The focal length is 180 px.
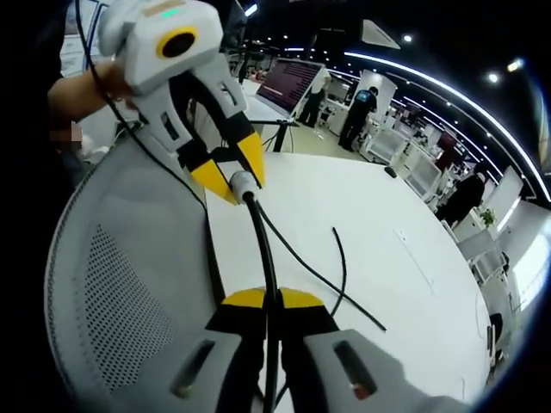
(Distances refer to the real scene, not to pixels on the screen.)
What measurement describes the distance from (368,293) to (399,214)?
0.46 metres

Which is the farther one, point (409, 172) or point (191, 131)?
point (409, 172)

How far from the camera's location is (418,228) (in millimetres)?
605

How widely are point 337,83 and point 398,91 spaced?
2210 millimetres

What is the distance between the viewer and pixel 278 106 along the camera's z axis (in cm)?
61.5

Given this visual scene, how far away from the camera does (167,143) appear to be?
11.5cm

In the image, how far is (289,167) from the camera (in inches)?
24.92

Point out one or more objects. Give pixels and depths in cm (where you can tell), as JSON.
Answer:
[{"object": "gland", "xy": [243, 182], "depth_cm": 14.3}, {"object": "cable", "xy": [263, 237]}]

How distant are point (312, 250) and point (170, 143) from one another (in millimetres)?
350

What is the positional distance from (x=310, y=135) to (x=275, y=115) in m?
3.10

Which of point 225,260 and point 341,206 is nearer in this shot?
point 225,260

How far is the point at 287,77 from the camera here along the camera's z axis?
0.59 metres

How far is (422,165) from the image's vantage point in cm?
184.2

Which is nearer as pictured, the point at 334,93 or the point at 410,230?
the point at 410,230

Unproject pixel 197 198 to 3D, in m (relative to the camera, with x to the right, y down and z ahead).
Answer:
(-0.168, -0.022, 0.369)

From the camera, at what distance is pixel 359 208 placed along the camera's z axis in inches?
22.33

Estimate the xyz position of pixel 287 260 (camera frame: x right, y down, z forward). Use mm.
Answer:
(26, 105, 357)

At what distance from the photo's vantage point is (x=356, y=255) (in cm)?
41.4
